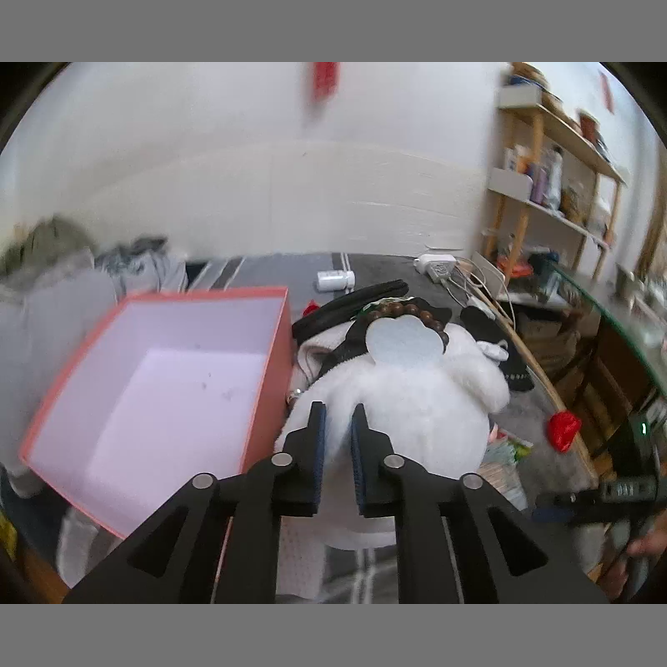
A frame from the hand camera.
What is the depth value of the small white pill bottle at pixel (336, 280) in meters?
0.528 m.
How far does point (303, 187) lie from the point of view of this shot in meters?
0.610 m.
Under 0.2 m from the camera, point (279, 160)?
No.
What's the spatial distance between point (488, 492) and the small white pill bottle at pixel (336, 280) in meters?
0.504 m.
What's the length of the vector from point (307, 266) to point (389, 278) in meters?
0.196 m.
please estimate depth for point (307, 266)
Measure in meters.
0.602 m.
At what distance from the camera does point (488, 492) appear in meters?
0.058 m.
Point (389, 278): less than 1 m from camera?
Yes.
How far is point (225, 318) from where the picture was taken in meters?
0.347 m.
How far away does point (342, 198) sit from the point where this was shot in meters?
0.636 m.
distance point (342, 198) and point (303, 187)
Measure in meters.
0.112 m.
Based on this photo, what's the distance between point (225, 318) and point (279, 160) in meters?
0.496 m.
